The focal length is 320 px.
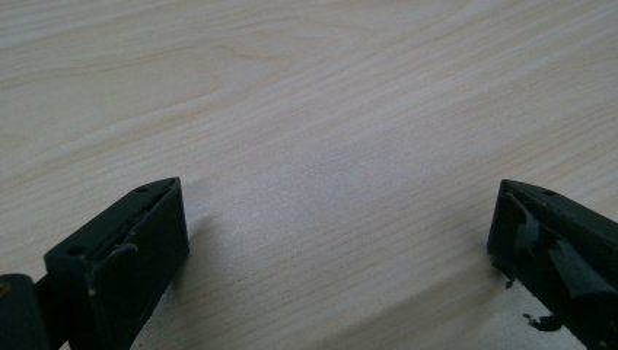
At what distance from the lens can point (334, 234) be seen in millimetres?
101

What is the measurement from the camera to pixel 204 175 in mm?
110

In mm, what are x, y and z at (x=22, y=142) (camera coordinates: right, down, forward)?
(-107, -12, 117)

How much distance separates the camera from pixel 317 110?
121 millimetres

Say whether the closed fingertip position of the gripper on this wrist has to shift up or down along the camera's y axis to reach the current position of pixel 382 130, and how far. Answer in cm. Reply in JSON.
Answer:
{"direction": "up", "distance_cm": 2.4}

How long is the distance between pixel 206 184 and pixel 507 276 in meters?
0.10

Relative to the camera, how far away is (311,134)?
116 millimetres

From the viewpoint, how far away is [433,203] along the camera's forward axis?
0.343 feet

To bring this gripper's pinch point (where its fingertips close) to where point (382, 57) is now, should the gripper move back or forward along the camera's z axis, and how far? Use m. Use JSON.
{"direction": "forward", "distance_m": 0.018}

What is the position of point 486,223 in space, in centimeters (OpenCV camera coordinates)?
(5.7, 1.6, 10.1)

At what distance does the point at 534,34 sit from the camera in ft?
0.45

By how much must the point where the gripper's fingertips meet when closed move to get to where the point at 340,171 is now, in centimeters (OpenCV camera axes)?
(0.1, -0.9, -0.4)

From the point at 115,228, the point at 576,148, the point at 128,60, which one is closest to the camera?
the point at 115,228

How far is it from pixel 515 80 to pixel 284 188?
0.10 meters

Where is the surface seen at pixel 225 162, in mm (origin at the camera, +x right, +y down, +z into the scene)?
(-30, -4, 112)

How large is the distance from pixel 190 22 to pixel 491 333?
0.539ft

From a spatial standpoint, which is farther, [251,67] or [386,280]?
[251,67]

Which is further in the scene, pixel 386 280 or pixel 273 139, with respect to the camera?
pixel 273 139

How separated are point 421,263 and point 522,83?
0.283 feet

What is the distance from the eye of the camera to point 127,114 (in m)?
0.12

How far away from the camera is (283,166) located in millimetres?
111

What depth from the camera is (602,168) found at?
0.11m

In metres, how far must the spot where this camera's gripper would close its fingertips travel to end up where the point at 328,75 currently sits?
0.05

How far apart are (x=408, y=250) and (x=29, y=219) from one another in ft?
0.41

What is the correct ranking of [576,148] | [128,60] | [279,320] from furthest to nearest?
[128,60], [576,148], [279,320]

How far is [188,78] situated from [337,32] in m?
0.07

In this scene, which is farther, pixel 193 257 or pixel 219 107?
pixel 219 107
